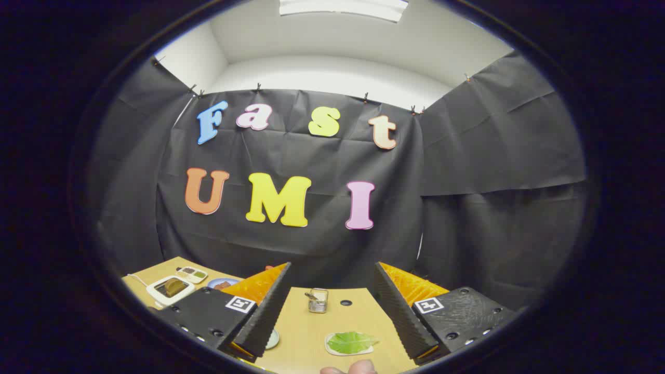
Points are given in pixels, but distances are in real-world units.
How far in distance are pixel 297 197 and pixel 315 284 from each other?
0.63m

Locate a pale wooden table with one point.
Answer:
(340,317)

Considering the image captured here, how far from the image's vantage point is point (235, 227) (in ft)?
2.72

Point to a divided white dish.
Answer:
[191,274]

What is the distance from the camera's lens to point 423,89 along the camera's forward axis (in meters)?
1.15

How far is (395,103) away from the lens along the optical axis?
108.0 centimetres

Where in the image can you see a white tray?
(332, 349)

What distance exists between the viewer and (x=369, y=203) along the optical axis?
97.3 cm

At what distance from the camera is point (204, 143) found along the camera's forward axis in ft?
2.71

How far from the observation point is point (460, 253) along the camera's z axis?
596 millimetres

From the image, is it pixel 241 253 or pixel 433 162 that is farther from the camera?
pixel 433 162

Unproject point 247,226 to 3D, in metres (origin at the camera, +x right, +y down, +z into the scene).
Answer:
(-0.521, 0.242, 0.849)

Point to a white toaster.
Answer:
(170, 290)

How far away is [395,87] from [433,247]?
4.716 feet

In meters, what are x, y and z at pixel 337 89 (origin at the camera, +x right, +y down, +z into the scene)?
(0.000, -0.852, 1.028)

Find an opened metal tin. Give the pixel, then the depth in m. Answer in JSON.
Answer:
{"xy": [318, 300], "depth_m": 0.559}

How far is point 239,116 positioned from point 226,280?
45.43 inches

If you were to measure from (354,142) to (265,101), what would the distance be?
0.73 metres

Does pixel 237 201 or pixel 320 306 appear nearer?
pixel 320 306

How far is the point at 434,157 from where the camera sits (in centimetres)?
91.4

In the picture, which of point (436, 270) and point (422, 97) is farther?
point (422, 97)

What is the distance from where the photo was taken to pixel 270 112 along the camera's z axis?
3.092ft
